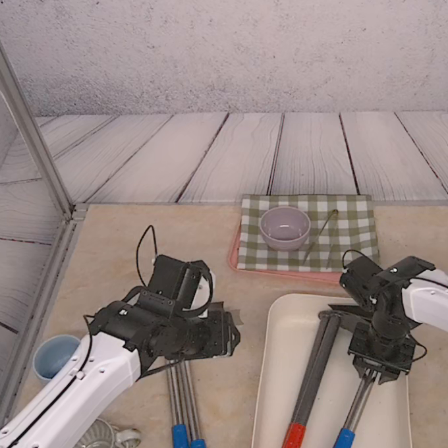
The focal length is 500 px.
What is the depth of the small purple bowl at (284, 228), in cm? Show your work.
Physical span ≈ 11.1 cm
Endpoints: (259, 228), (309, 228)
Apparent span = 309 − 259 = 50 px
Distance = focal length × physical span ÷ apparent span = 500 × 11.1 ÷ 50 = 111.0 cm
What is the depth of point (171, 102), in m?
1.067
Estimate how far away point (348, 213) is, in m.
1.210
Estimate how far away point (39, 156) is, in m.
1.125
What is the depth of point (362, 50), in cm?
97.3
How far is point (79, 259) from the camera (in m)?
1.153
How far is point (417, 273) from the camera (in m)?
0.668
